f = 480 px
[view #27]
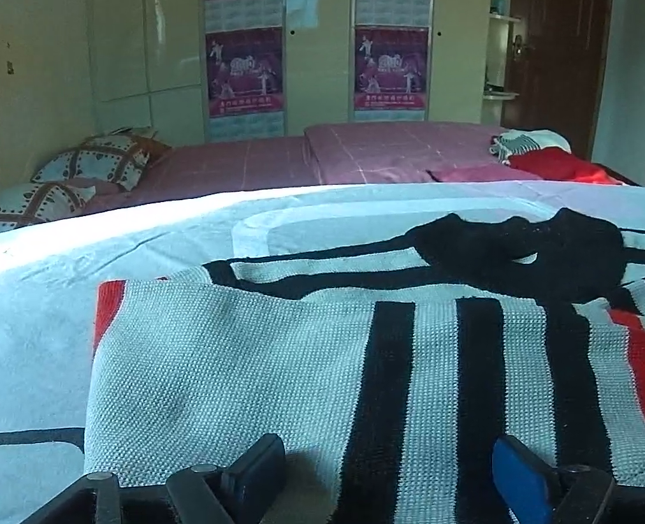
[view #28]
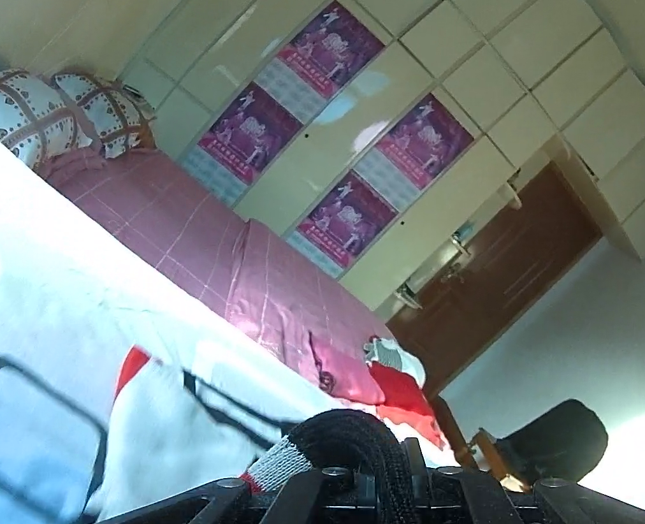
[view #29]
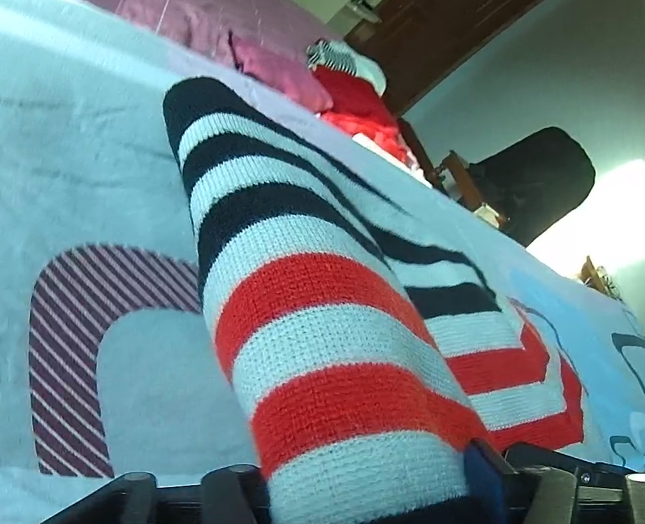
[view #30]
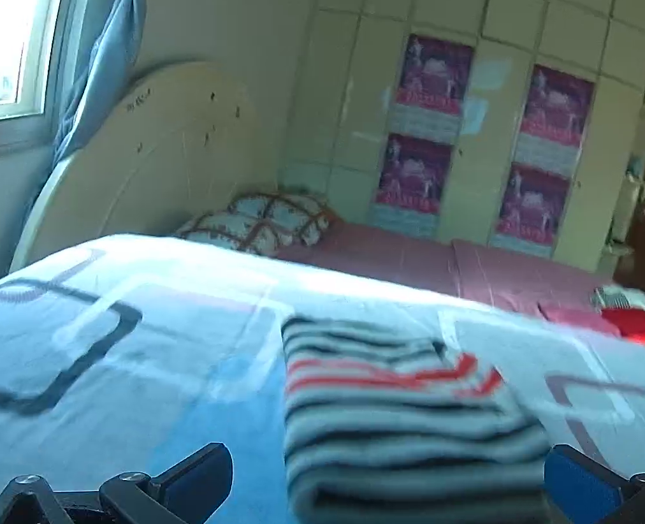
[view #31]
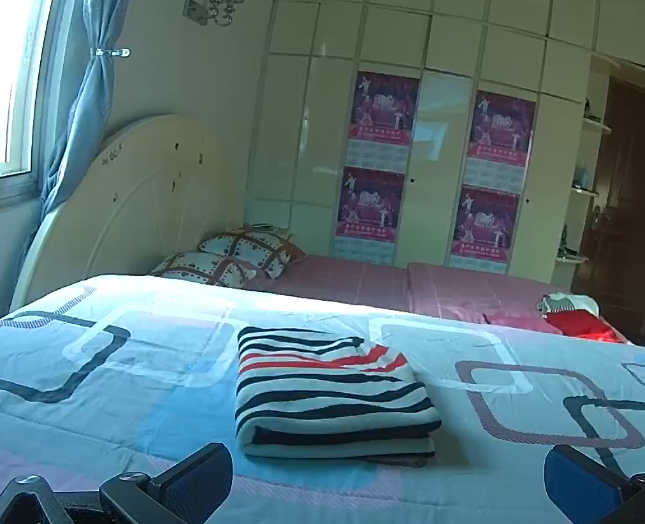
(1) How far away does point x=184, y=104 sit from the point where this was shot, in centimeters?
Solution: 202.7 cm
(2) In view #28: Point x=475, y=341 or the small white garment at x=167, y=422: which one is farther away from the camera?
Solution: point x=475, y=341
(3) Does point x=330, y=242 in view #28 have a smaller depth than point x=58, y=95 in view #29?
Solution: no
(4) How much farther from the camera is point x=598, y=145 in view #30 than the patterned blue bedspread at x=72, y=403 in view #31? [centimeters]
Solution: 207.8 cm
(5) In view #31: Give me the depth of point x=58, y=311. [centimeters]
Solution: 77.1 cm
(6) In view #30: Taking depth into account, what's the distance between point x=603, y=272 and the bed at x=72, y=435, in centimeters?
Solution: 360.7 cm
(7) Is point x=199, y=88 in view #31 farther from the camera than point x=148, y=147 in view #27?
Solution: yes
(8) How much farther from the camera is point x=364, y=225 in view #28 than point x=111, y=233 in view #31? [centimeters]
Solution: 137.7 cm
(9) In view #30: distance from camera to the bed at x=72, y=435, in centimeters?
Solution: 35.0 cm
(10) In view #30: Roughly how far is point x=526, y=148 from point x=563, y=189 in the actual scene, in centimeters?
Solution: 35.9 cm
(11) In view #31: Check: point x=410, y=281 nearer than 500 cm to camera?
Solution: yes
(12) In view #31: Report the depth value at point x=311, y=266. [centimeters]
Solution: 245.4 cm
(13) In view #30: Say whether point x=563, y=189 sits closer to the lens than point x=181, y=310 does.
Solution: no
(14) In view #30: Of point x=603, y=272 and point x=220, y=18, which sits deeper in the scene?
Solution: point x=603, y=272
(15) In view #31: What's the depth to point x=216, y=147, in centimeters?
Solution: 235.3 cm
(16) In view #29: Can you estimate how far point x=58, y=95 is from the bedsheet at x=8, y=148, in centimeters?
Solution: 5.8 cm
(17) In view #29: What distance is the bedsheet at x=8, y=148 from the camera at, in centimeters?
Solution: 18.2 cm
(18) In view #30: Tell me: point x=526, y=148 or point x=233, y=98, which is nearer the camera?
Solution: point x=233, y=98
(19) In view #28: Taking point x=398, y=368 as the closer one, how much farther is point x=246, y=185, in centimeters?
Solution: 92.9 cm
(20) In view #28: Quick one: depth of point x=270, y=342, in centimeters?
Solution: 121.9 cm
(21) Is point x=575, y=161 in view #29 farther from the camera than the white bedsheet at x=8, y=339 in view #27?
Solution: yes
